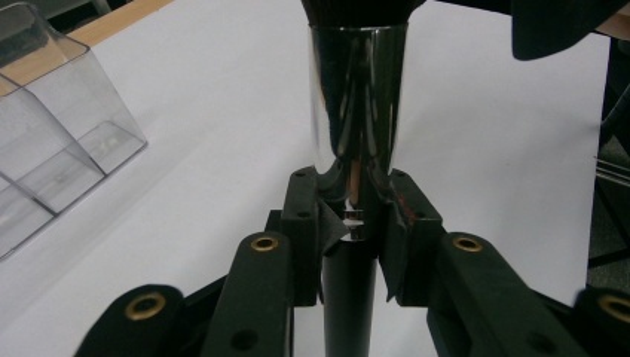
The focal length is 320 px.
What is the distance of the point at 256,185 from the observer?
0.794ft

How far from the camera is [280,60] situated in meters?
0.339

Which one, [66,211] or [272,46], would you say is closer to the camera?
[66,211]

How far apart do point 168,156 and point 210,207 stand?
0.214 feet

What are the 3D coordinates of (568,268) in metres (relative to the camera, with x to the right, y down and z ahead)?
(0.157, 0.055, 0.198)

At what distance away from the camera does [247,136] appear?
0.894ft

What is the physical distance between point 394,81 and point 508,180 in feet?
0.692

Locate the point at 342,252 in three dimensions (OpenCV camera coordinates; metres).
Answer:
(0.007, 0.020, 0.089)

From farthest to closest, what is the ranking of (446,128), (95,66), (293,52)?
(293,52) → (446,128) → (95,66)

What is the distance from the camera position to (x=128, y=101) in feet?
0.994

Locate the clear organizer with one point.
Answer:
(52, 134)

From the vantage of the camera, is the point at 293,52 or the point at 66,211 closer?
the point at 66,211

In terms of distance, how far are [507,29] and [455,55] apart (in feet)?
0.296

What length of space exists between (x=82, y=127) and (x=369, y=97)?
0.222m

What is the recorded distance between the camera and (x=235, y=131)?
276 millimetres

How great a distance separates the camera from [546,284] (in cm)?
19.2

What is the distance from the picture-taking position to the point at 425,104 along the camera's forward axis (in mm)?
292

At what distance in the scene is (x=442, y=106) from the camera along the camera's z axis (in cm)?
29.0

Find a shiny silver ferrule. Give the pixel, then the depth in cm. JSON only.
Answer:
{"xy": [357, 97], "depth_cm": 7.0}
